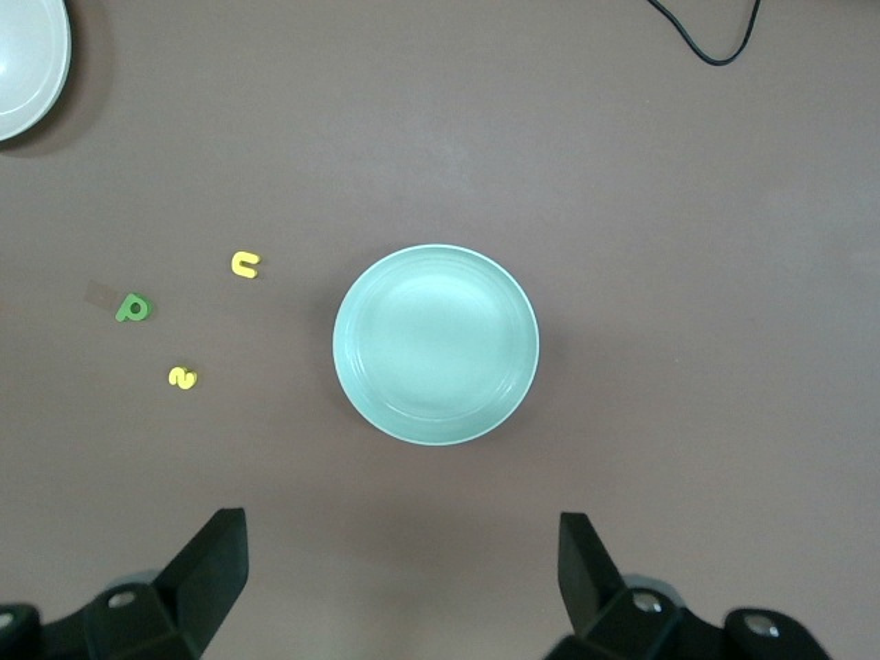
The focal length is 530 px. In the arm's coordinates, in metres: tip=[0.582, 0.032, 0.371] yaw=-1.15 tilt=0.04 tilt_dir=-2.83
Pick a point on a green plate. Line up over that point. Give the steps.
Green plate: at (436, 344)
Going straight down, the gripper lands at: (430, 332)
Gap right in the image ≈ 0.006 m
Gap up in the image ≈ -0.011 m
Image right, in the arm's axes = (cos(yaw), sin(yaw)) = (cos(-1.15), sin(-1.15)) = (0.408, -0.913)
Image up, in the arm's axes = (-sin(yaw), cos(yaw)) = (0.913, 0.408)
Move = gap right * image right + gap up * image up = 0.006 * (0.408, -0.913) + (-0.011) * (0.913, 0.408) = (-0.008, -0.010) m
Goal = tip + move = (0.582, 0.032) + (-0.008, -0.010) = (0.574, 0.022) m
Length of the move = sqrt((-0.008)^2 + (-0.010)^2) = 0.013 m
Lined up to begin with (within 0.02 m)? 0.013 < 0.02, so yes
